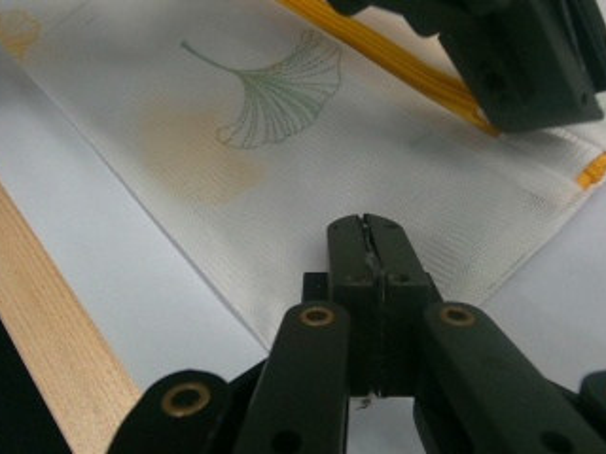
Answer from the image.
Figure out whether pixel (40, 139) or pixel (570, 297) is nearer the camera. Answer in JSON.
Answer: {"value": "pixel (570, 297)"}
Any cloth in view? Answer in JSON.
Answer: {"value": true}
